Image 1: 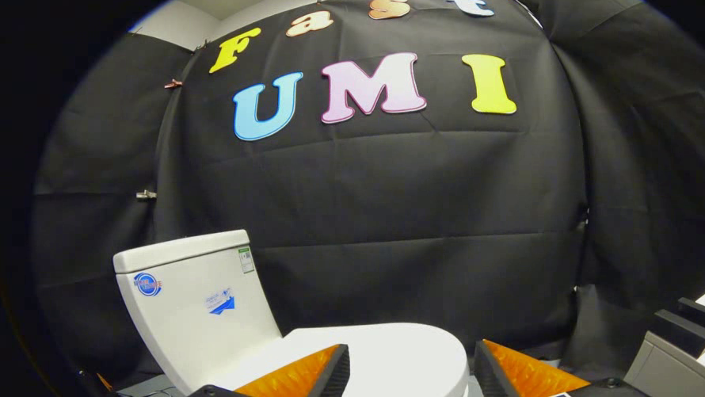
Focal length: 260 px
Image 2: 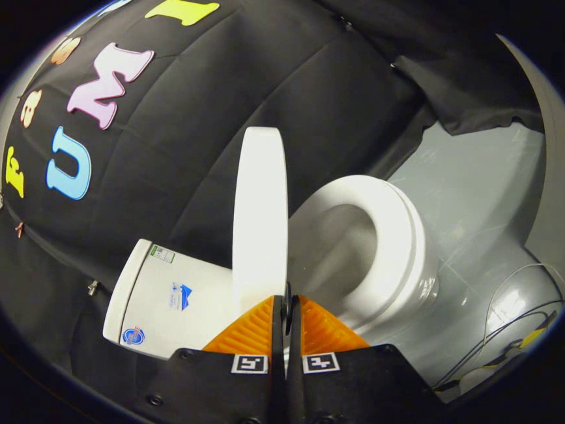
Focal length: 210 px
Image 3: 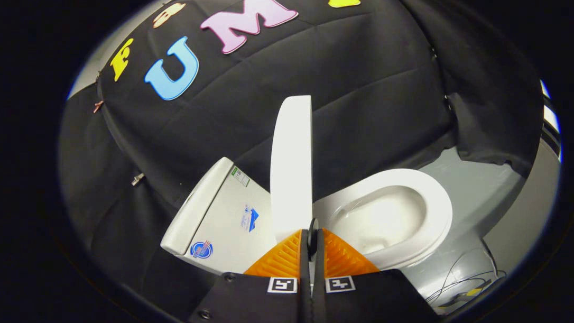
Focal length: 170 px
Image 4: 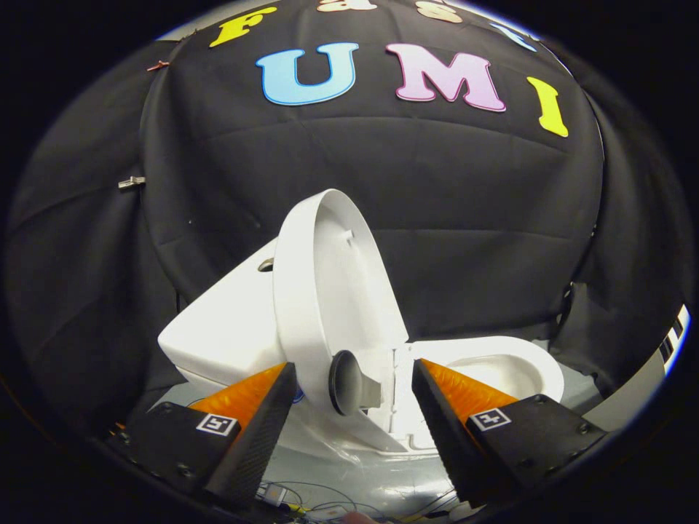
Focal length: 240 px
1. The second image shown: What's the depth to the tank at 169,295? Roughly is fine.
435 mm
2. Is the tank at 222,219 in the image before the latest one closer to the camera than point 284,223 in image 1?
Yes
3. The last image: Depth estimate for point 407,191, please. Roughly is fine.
653 mm
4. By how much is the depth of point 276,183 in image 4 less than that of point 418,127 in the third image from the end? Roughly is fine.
208 mm
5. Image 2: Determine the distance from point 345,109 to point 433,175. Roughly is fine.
525 mm
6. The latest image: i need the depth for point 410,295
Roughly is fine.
818 mm
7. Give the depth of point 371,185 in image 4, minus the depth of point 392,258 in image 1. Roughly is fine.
-156 mm
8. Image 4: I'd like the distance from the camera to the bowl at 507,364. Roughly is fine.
449 mm
